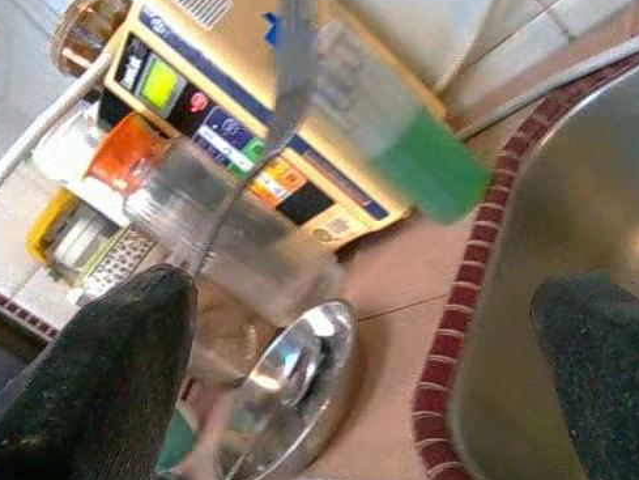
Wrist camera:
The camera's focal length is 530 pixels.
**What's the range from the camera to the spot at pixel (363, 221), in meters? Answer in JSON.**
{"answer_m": 0.470}

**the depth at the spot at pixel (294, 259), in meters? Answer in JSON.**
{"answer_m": 0.502}

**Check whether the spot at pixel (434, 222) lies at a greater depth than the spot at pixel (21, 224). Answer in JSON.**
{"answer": false}

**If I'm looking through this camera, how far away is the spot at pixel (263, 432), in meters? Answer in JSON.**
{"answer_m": 0.432}

